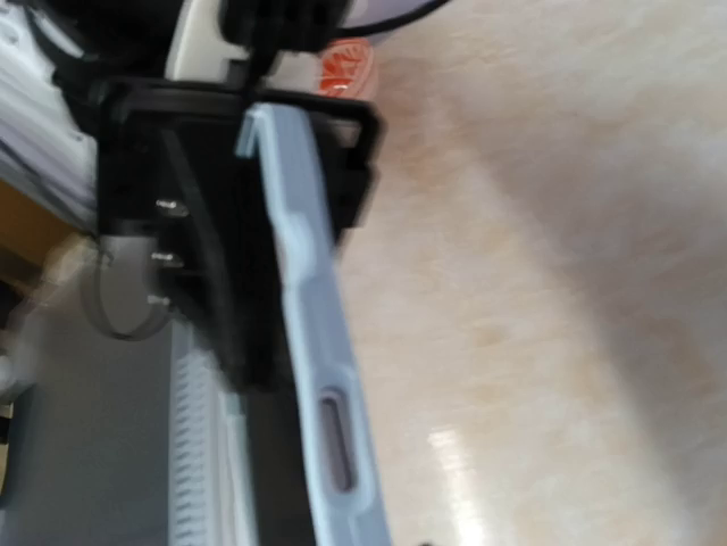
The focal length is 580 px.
Seen from the camera, the spot at pixel (595, 414) lies at a depth of 28.3 cm.
The distance between the camera and the spot at pixel (651, 238) comes out to 31.0 cm.
The range from the camera to the spot at pixel (19, 122) is 62.8 cm.
The distance between the lens and the spot at pixel (187, 366) is 50.8 cm.
Relative to the camera, the spot at pixel (43, 231) sits at a depth of 152.6 cm.
The estimated depth of the spot at pixel (255, 121) from the camera is 16.7 cm.
